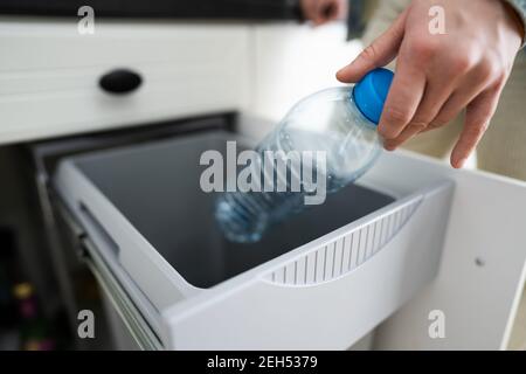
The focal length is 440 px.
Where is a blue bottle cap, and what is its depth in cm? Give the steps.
Location: (373, 92)
Endpoints: (365, 116), (380, 68)
Size in the image = sqrt((380 - 365)^2 + (116 - 68)^2) = 50 px
Physical size: about 3.8 cm
Distance = focal length * physical size / size in the image = 440 * 3.8 / 50 = 33.4 cm
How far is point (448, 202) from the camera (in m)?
0.427
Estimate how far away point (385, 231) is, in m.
0.374
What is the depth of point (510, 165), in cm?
39.7
